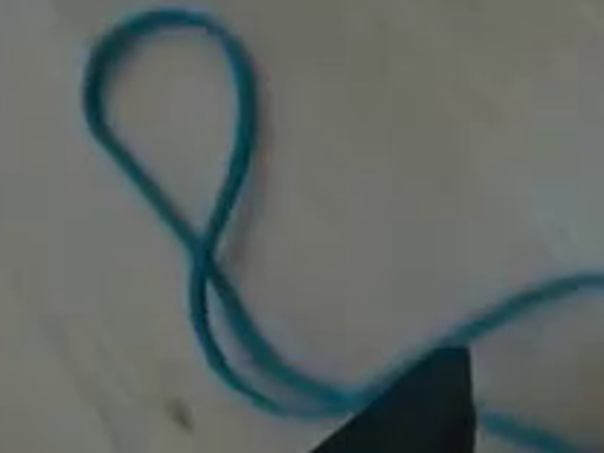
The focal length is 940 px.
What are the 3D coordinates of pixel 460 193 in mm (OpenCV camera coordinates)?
(26, -5, 149)

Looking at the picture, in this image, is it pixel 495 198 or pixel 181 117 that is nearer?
pixel 495 198

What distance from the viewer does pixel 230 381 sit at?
0.17 meters

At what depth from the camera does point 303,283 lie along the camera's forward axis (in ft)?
0.54

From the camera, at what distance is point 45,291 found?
19.4cm

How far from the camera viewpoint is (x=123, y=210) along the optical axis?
0.18m

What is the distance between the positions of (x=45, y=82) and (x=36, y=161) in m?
0.02

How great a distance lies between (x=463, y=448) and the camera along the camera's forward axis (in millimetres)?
90

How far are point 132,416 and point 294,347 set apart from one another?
3.7 cm

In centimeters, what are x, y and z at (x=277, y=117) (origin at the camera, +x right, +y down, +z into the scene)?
(-0.4, -1.9, 16.9)

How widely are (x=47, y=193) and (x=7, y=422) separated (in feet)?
0.15

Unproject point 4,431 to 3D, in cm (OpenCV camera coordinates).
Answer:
(-5.6, 4.0, 19.6)

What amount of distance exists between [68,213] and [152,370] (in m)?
0.04

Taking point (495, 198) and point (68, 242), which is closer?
point (495, 198)

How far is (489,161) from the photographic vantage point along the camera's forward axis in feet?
0.48

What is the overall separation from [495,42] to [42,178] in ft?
0.31

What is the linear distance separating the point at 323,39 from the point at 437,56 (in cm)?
2.2

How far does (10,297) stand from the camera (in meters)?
0.20

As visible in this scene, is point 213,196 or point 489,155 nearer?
point 489,155

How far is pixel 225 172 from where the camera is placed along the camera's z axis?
0.17 meters

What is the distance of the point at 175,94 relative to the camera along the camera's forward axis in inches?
7.11
